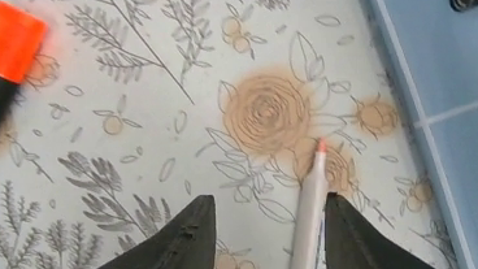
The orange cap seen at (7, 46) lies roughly 166 millimetres from the fingertips.
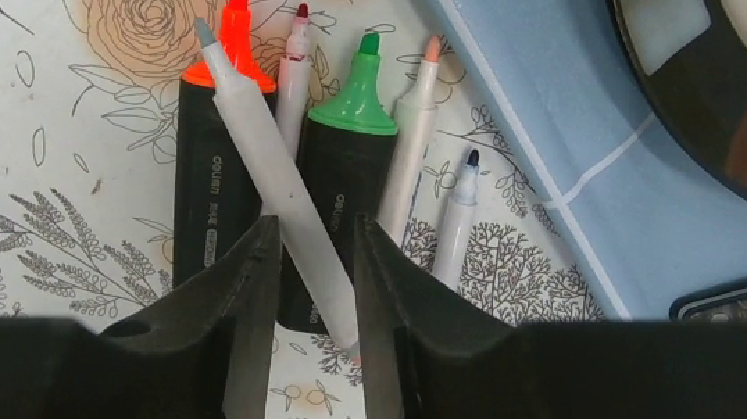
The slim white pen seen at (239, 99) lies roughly 40 millimetres from the fingertips.
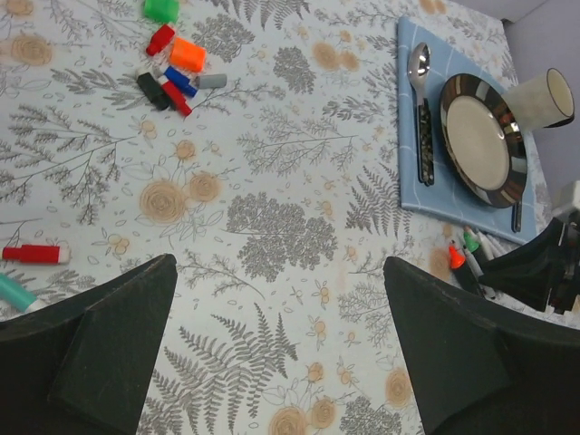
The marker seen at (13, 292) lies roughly 209 millimetres from the fingertips.
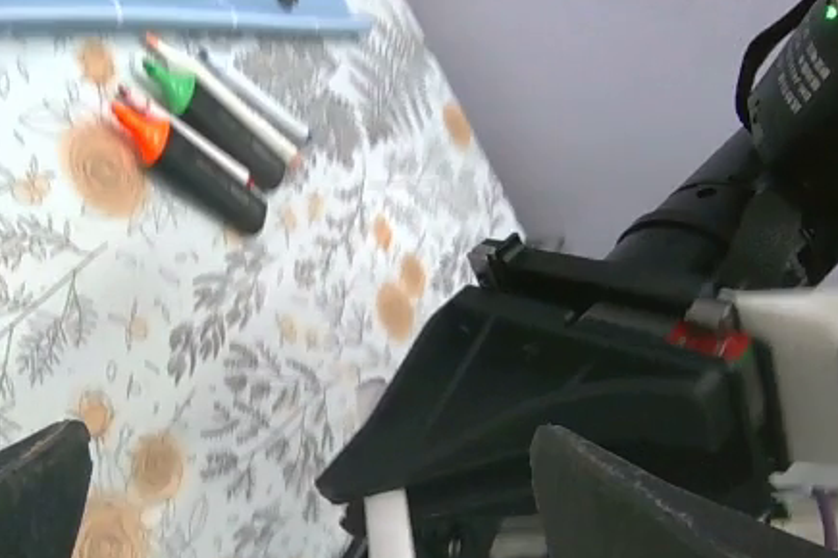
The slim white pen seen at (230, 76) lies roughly 338 millimetres from the fingertips.
